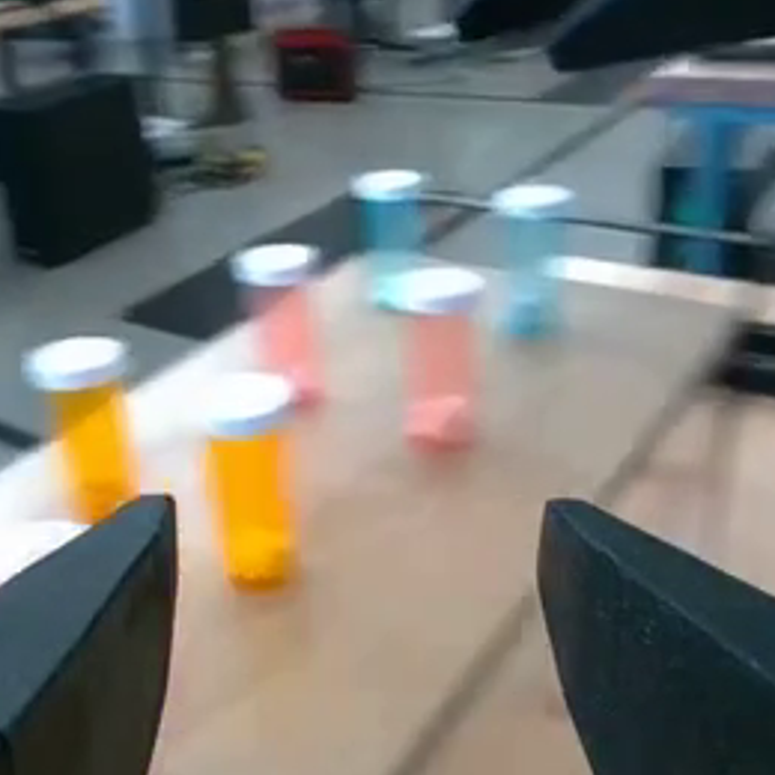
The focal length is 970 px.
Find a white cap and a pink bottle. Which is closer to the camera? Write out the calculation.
White cap: pixel (245, 409), depth ≈ 26.2 cm
Pink bottle: pixel (439, 290), depth ≈ 32.9 cm
Depths: 26.2 < 32.9
Answer: white cap
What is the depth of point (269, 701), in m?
0.25
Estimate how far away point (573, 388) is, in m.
0.38
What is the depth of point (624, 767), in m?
0.09
